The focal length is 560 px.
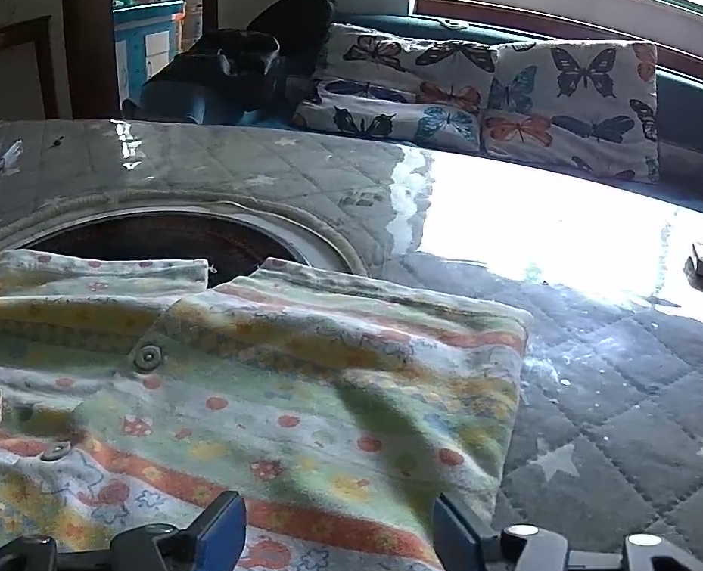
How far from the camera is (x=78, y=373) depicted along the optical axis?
0.25 metres

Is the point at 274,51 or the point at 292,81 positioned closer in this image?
the point at 274,51

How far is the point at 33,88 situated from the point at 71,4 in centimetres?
49.9

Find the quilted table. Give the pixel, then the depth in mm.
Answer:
(679, 449), 225 mm

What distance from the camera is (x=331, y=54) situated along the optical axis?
6.138 ft

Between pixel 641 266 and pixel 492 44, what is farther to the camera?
pixel 492 44

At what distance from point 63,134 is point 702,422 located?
70.3cm

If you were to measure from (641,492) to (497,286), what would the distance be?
0.538ft

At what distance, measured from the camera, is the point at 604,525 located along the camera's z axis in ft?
0.62

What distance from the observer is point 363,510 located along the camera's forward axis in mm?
183

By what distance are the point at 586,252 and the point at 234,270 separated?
0.25 m

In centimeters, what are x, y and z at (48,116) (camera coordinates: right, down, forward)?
(-155.9, -93.5, 255.3)

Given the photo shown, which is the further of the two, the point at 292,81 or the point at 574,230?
the point at 292,81

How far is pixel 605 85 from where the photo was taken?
1.64 m

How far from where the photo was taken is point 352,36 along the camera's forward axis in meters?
1.85

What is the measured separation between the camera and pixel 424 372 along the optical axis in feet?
0.82

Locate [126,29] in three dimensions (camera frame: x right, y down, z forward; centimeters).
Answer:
(-130.7, -157.7, 293.4)

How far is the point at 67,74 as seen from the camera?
2.45 metres
